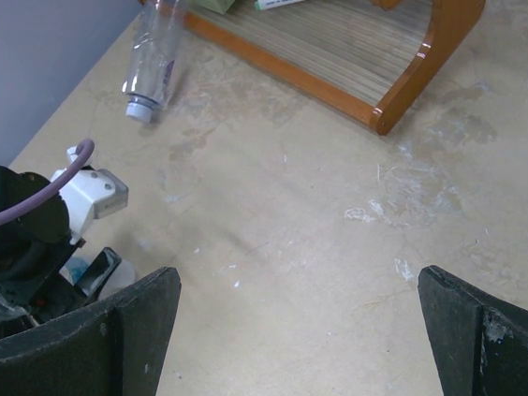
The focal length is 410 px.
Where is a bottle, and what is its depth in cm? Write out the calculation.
Pixel: (158, 36)
Edges: (132, 54), (173, 63)
Size in pixels = √((173 - 132)² + (63 - 54)²) = 42 px
Actual size ≈ 5.4 cm
Distance = focal length × actual size / size in pixels = 410 × 5.4 / 42 = 52.7 cm
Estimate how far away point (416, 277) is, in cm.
38.6
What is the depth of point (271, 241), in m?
0.453
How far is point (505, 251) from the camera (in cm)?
36.6
